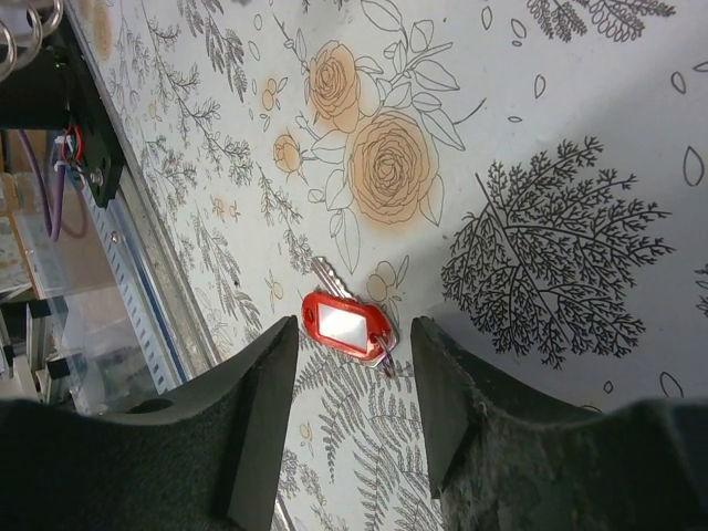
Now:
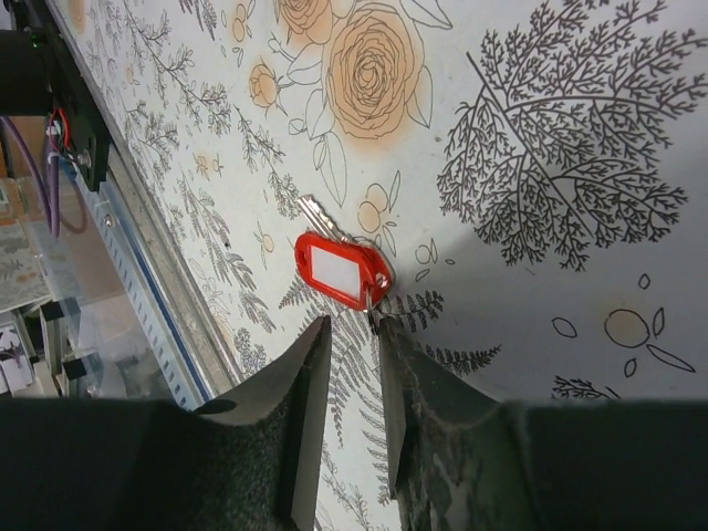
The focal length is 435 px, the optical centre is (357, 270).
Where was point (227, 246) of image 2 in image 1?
[236, 284]
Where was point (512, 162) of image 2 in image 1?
[507, 270]
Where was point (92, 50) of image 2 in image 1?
[115, 78]
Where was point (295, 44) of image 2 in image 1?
[322, 126]
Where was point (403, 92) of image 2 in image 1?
[417, 191]
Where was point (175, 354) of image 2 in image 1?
[171, 372]
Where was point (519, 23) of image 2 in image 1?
[521, 162]
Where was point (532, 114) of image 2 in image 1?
[527, 236]
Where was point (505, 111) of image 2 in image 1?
[504, 228]
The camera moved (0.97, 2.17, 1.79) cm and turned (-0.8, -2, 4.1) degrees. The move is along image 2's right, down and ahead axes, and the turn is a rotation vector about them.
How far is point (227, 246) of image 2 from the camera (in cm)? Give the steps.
Match in image 1: (236, 284)
Lens distortion: small
Without the rotation = (236, 284) rotated by (0.8, 2, -4.1) degrees = (253, 286)
Shift in y = 286 - 246 = 40 px
Pixels from centre = 286 - 270 = 16 px
Depth = (focal length × move down - pixels from centre × move ahead) / shift = (435 × 2.17 - 16 × 1.79) / 40 = (943.95 - 28.64) / 40 = 915.31 / 40 = 22.9 cm
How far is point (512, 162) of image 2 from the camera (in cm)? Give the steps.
Match in image 1: (507, 270)
Lens distortion: small
Without the rotation = (507, 270) rotated by (0.8, 2, -4.1) degrees = (524, 252)
Shift in y = 252 - 162 = 90 px
Pixels from centre = 252 - 270 = -18 px
Depth = (focal length × move down - pixels from centre × move ahead) / shift = (435 × 2.17 - (-18) × 1.79) / 90 = (943.95 - (-32.22)) / 90 = 976.17 / 90 = 10.8 cm
